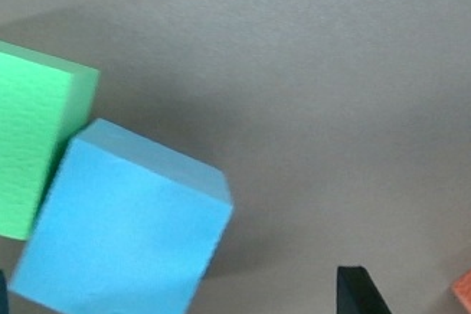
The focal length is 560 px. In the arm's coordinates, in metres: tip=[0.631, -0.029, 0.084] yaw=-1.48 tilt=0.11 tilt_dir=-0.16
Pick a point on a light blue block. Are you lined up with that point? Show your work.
Light blue block: pixel (134, 216)
Where the gripper would land: (175, 245)
Gap right in the picture ≈ -0.014 m
Gap up in the picture ≈ 0.010 m
Picture right, in the arm's axes = (cos(yaw), sin(yaw)) = (cos(-1.48), sin(-1.48)) = (0.091, -0.996)
Picture up, in the arm's axes = (-sin(yaw), cos(yaw)) = (0.996, 0.091)
Move = gap right × picture right + gap up × picture up = -0.014 × (0.091, -0.996) + 0.010 × (0.996, 0.091) = (0.009, 0.015) m
Target = tip + move = (0.631, -0.029) + (0.009, 0.015) = (0.640, -0.014) m
Distance to move = √(0.009² + 0.015²) = 0.017 m
Lined up (within 0.02 m)? 0.017 < 0.02, so yes
